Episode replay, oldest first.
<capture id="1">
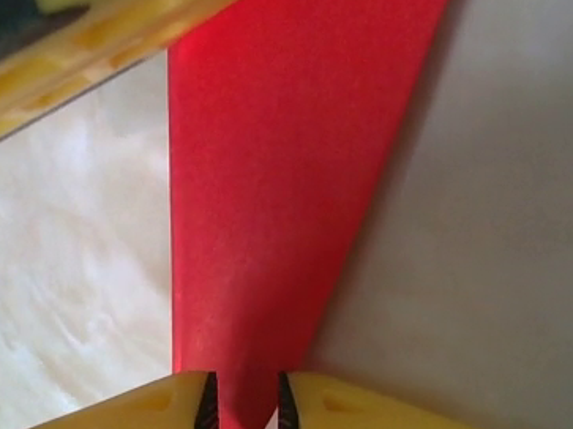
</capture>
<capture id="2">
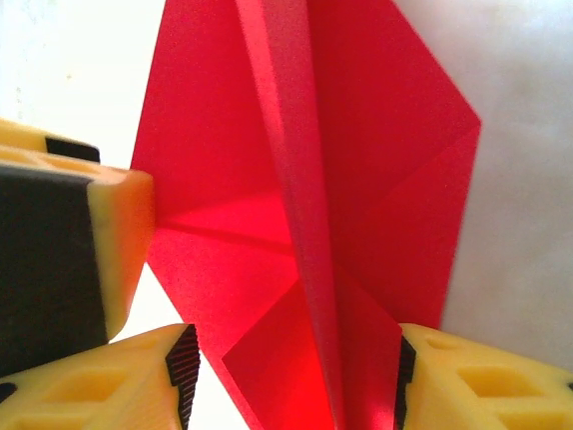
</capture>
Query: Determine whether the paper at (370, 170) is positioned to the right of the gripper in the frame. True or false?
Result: True
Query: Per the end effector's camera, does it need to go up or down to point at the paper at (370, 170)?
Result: The gripper should go up.
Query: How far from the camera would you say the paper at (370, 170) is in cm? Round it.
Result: About 9 centimetres.
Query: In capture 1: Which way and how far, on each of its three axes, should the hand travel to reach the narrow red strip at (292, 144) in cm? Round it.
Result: Travel 1 centimetre right, 4 centimetres up and 1 centimetre forward.
